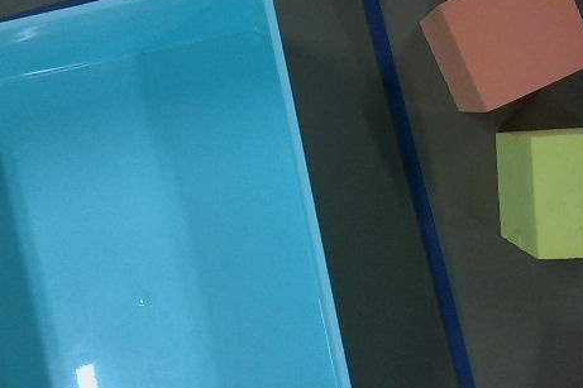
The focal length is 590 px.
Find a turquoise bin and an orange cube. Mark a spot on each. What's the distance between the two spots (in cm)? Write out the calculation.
Turquoise bin: pixel (101, 263), depth ≈ 36.8 cm
Orange cube: pixel (512, 36), depth ≈ 29.8 cm
Difference across the image ≈ 26.5 cm
Depth difference = 36.8 - 29.8 = 7.0 cm
Straight-line distance = sqrt(difference across the image^2 + depth difference^2) = sqrt(26.5^2 + 7.0^2) = 27.4 cm
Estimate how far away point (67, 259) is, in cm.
36.8
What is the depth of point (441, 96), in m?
0.356
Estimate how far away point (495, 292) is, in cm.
36.0
